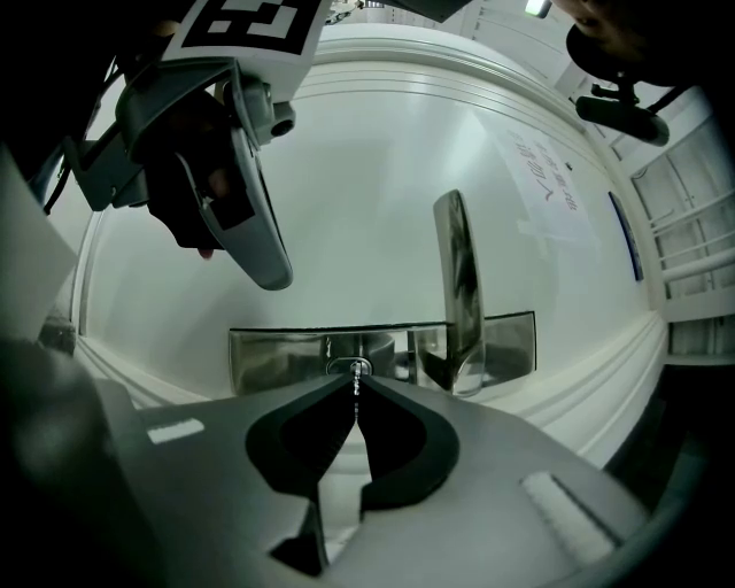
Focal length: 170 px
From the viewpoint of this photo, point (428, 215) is 17.7 centimeters away.
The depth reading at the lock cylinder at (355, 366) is 13.8 centimeters.
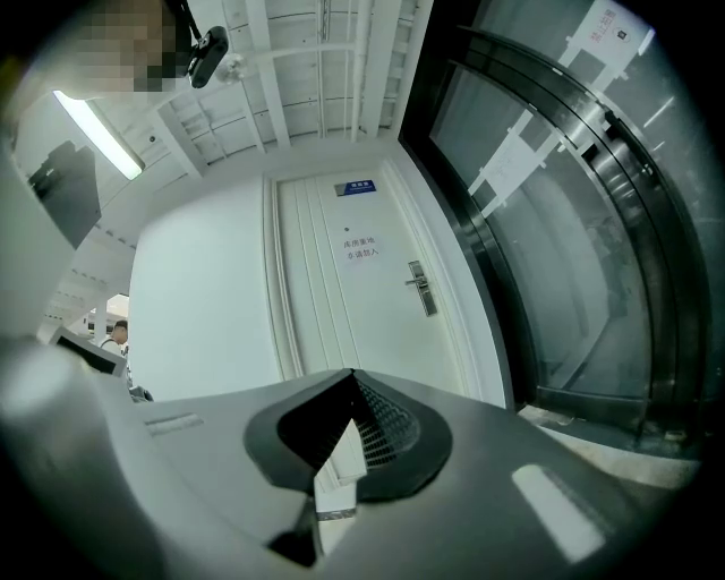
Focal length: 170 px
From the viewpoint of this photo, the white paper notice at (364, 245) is 103.6 centimeters away.
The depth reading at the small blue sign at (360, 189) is 115.4 centimeters.
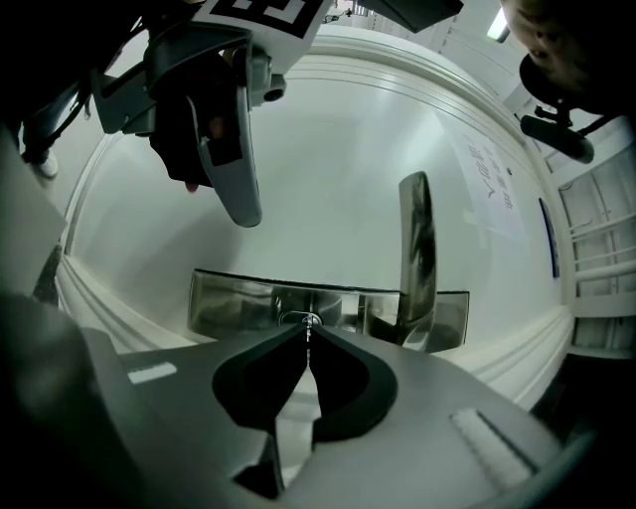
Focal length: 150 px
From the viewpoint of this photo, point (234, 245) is 15.2 centimeters away.
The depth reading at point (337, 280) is 14.7 centimeters.
